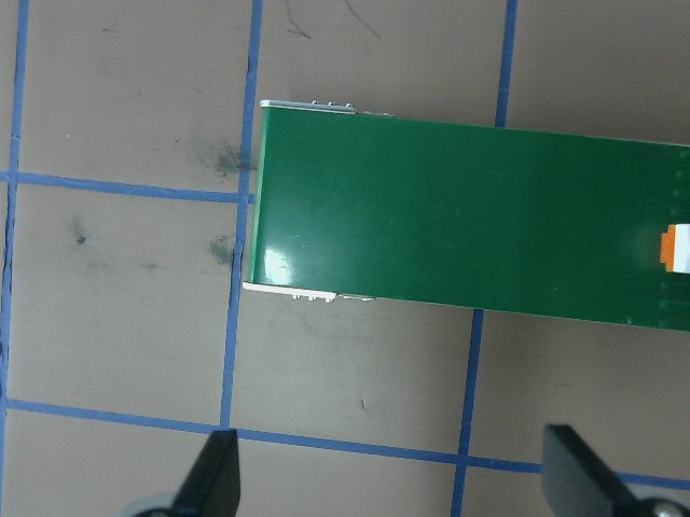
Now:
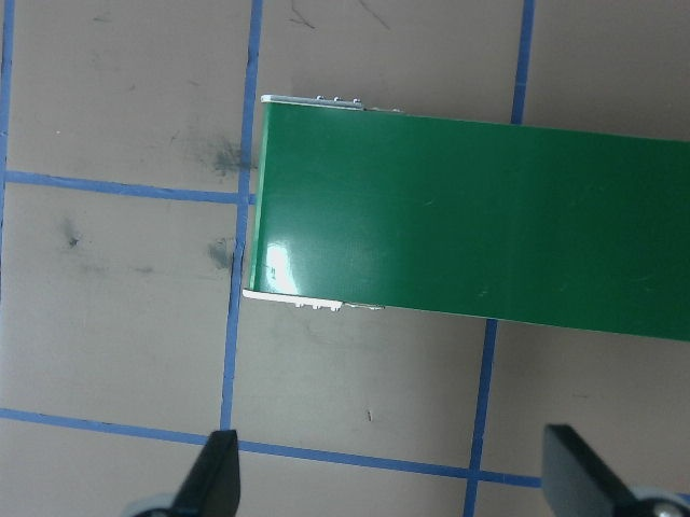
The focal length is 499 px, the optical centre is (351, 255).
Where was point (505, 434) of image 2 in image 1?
[491, 421]
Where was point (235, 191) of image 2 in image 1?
[235, 191]
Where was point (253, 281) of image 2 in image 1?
[253, 274]
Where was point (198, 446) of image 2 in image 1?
[199, 438]
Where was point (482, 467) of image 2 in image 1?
[470, 453]
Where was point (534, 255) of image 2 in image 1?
[515, 249]
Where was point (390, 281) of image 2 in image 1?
[381, 273]
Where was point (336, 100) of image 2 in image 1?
[331, 105]
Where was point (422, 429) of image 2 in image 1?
[413, 416]
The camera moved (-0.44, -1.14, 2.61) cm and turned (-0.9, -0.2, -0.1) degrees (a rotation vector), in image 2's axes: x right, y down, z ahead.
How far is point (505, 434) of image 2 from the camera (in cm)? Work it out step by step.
Same point in image 1: (491, 421)
Lens distortion: small
Without the rotation = (491, 421) rotated by (0.9, 0.2, 0.1) degrees = (492, 413)
Disparity in y = 413 - 434 = -21 px
Pixels from centre = 413 - 255 = 158 px
Depth = (focal length × move down - pixels from centre × move ahead) / disparity = (499 × (-1.14) - 158 × 2.61) / (-21) = (-568.86 - 412.38) / (-21) = -981.24 / (-21) = 46.7 cm
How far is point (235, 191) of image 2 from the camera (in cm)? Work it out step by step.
Same point in image 1: (235, 191)
Lens distortion: small
Without the rotation = (235, 191) rotated by (0.9, 0.2, 0.1) degrees = (237, 183)
Disparity in y = 183 - 191 = -8 px, too small to triangulate
Depth ≈ 46.8 cm
